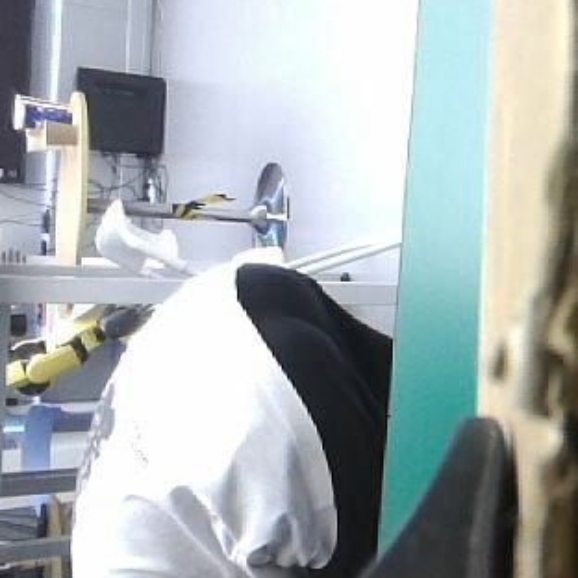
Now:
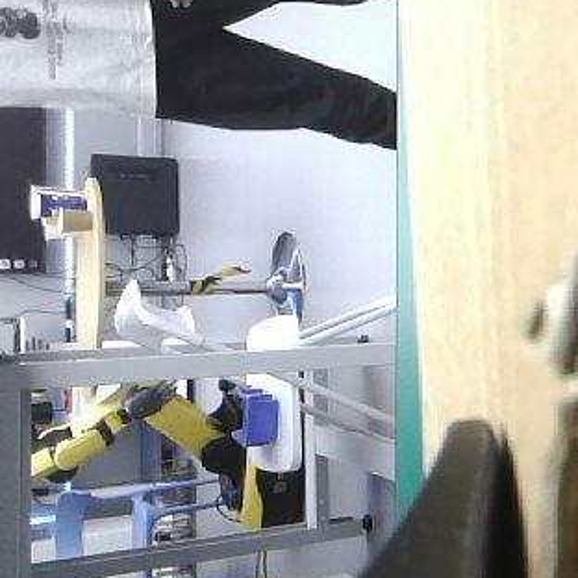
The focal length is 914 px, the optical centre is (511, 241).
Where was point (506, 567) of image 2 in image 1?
on the gripper
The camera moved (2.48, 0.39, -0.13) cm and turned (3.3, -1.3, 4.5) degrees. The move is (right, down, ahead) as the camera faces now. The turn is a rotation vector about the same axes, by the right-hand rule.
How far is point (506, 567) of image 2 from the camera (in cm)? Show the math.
In image 1: it moves with the camera, so can't triangulate
Depth by eye ≈ 9.2 cm
